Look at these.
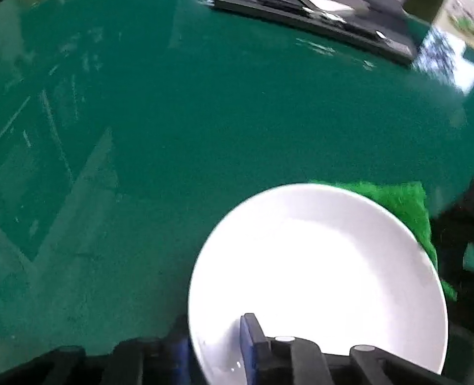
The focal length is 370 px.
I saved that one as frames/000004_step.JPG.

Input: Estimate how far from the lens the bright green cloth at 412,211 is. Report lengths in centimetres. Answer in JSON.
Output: {"value_cm": 15.4}
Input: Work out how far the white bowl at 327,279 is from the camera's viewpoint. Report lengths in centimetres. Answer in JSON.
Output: {"value_cm": 15.3}
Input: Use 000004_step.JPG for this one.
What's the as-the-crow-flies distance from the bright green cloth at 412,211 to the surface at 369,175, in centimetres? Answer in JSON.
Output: {"value_cm": 9.1}
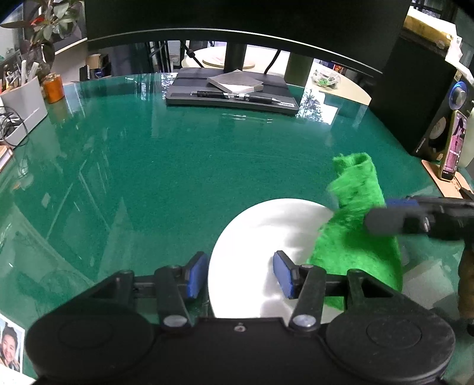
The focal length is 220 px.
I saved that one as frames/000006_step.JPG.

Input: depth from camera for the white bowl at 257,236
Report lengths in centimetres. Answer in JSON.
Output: {"value_cm": 14.7}
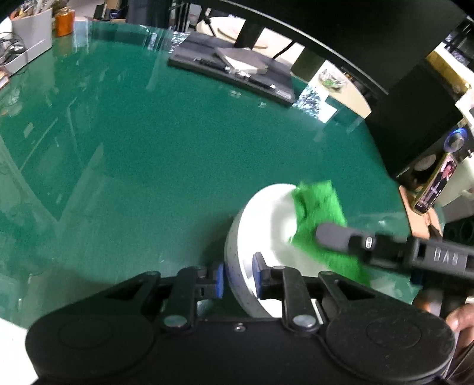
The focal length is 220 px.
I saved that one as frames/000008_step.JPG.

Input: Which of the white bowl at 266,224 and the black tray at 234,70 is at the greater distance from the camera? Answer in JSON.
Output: {"value": "black tray"}
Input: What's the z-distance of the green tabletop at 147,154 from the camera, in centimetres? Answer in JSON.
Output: {"value_cm": 19.7}
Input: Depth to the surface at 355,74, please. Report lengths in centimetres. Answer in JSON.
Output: {"value_cm": 28.9}
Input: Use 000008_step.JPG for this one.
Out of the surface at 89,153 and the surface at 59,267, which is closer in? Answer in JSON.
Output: {"value": "surface at 59,267"}
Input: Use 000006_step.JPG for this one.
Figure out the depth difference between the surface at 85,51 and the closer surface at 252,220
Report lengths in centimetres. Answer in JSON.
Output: {"value_cm": 98.0}
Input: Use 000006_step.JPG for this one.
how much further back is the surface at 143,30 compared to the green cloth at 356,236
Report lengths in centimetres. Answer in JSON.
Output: {"value_cm": 10.7}
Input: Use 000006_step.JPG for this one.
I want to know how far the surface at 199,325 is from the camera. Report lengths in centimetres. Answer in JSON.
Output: {"value_cm": 6.0}
